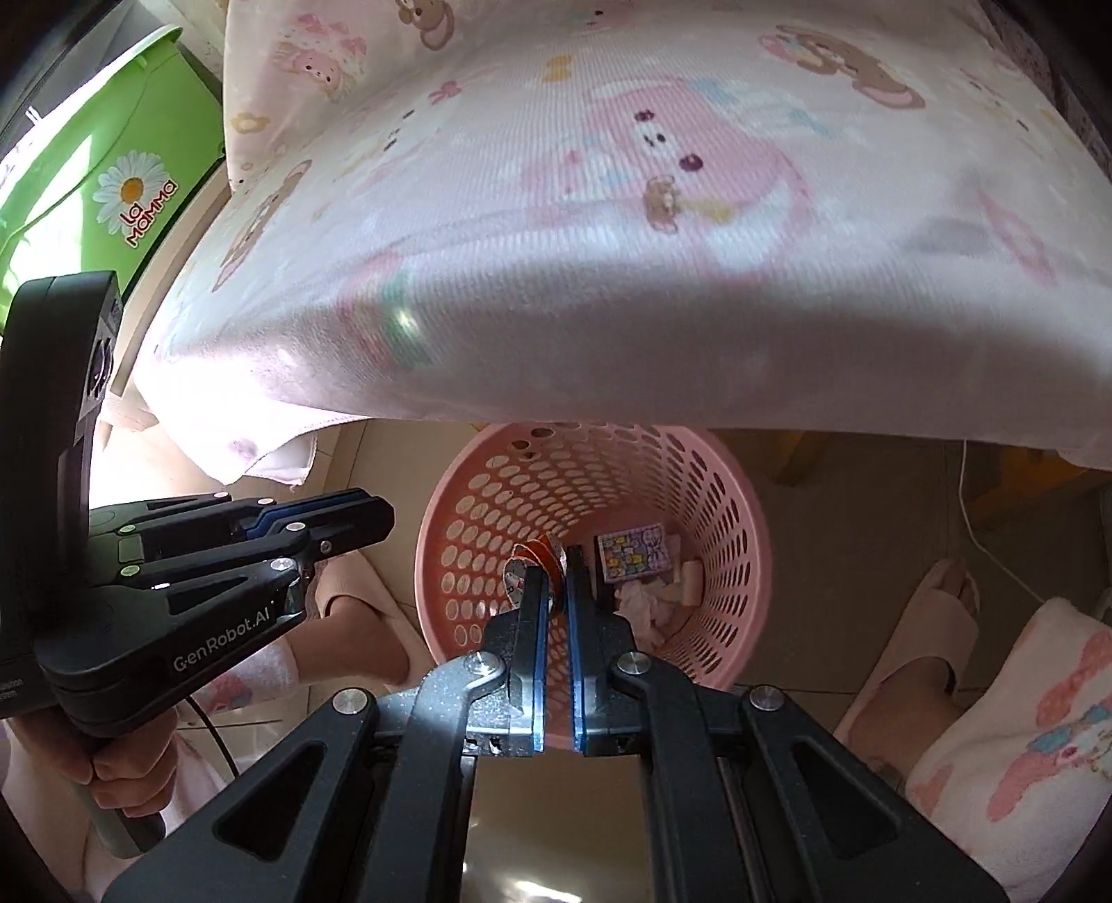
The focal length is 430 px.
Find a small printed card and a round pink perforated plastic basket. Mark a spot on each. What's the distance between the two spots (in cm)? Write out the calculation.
Small printed card: at (631, 553), depth ≈ 44.2 cm
Round pink perforated plastic basket: at (522, 481), depth ≈ 37.2 cm
Gap across the image ≈ 13.4 cm
Depth gap = 44.2 − 37.2 = 7.0 cm
Distance = √(gap across the image² + depth gap²) = √(13.4² + 7.0²) = 15.1 cm
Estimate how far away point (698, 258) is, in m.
0.060
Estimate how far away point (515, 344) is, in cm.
8.0
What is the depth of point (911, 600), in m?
0.334
